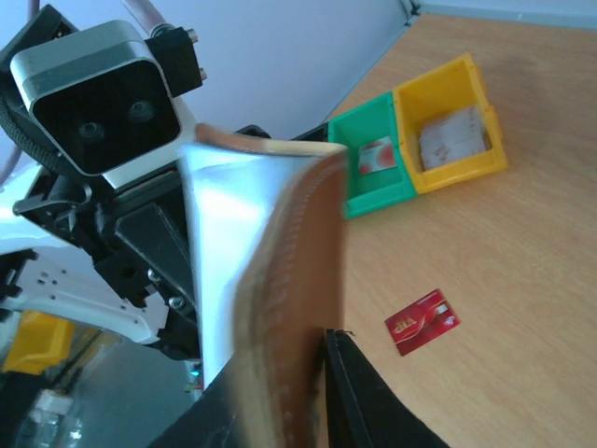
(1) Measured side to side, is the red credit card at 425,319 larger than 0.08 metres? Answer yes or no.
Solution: no
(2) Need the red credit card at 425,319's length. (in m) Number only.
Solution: 0.083
